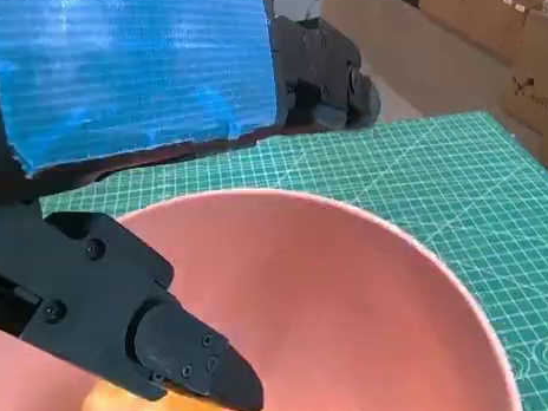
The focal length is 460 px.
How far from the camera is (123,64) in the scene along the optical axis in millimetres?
63

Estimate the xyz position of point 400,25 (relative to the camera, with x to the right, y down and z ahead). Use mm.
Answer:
(591, -839, 2156)

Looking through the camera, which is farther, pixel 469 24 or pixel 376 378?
pixel 469 24

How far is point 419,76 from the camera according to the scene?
1.763 meters

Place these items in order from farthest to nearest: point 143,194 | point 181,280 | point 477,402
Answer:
point 143,194, point 181,280, point 477,402

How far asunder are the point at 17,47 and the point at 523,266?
33.8 centimetres

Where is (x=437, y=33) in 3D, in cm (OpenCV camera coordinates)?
(73.3, -77.0, 207.1)

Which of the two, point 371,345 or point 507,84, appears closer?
point 371,345

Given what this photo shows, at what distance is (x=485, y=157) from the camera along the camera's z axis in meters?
0.409

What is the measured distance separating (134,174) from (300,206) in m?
0.230

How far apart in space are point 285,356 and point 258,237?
2.58 inches

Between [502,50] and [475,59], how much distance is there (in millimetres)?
107

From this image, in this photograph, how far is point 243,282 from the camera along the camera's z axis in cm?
24.5

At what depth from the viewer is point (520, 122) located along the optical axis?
5.229 feet

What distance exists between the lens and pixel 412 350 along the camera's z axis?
0.673 feet

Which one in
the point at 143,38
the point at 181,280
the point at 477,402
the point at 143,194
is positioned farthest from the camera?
the point at 143,194

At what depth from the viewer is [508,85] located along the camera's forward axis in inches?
63.52

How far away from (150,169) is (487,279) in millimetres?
288

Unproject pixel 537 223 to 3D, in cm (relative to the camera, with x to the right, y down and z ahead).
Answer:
(20.1, 1.4, 34.8)

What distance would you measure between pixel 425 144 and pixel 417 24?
6.500 feet

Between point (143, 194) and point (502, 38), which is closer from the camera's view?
point (143, 194)

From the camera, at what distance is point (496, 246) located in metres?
0.331

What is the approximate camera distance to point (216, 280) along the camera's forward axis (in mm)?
242
